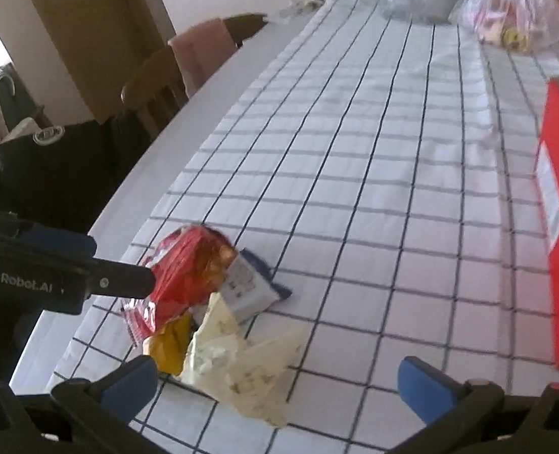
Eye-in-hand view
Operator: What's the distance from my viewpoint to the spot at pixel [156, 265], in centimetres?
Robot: About 28.4 centimetres.
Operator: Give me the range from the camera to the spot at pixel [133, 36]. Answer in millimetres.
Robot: About 2299 millimetres.
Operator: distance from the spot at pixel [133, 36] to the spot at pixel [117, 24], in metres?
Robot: About 0.182 metres.
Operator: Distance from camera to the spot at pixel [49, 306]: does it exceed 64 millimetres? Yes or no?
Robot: Yes.
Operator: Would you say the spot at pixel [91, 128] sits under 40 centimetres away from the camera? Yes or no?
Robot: No.
